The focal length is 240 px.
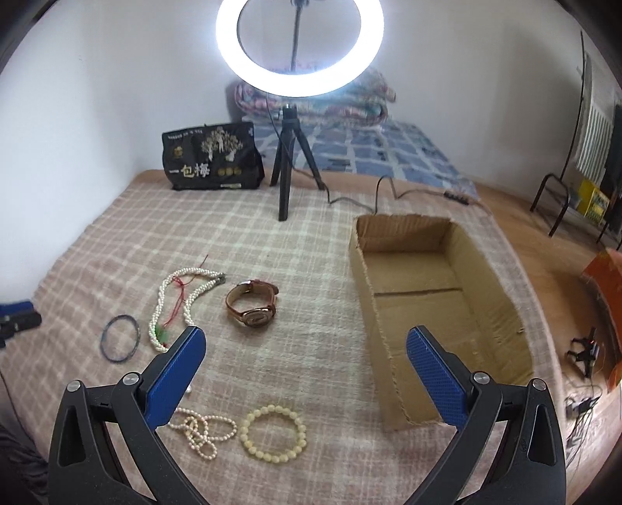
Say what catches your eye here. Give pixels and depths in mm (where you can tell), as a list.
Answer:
- brown watch [253, 305]
- cream bead bracelet [273, 432]
- small pearl strand [200, 429]
- black tripod [288, 167]: 393 mm
- open cardboard box [432, 311]: 267 mm

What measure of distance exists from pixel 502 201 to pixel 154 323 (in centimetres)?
192.9

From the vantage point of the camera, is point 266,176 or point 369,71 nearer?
point 266,176

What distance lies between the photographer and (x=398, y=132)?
1.042m

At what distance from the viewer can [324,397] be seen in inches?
8.00

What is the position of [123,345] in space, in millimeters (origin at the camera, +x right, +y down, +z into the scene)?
(-234, 112, 224)

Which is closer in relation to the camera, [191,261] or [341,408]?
[341,408]

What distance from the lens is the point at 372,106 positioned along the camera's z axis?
2.974ft

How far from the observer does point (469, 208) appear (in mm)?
471

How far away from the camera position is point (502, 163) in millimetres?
1249

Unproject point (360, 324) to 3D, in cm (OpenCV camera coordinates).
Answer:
(6.3, 7.6, 26.3)

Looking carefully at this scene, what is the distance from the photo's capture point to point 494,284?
0.229 meters

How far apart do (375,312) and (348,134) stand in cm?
89.8

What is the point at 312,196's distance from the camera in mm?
466

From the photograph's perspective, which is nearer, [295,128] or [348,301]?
[348,301]

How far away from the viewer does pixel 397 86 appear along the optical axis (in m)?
1.138

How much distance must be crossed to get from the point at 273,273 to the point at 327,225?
5.23 inches

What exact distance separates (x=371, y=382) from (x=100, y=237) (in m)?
0.558
